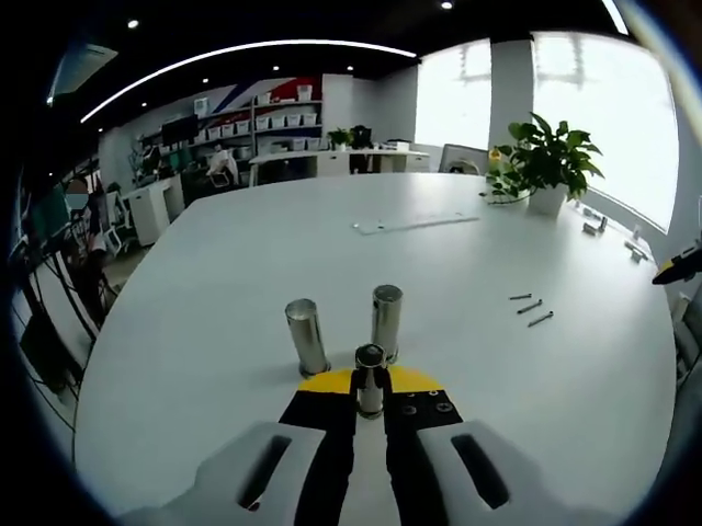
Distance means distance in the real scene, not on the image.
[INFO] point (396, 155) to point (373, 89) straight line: 115.0 in.
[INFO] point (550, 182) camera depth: 20.7 in.
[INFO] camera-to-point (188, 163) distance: 97.2 in.
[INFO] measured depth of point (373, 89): 168.9 in.
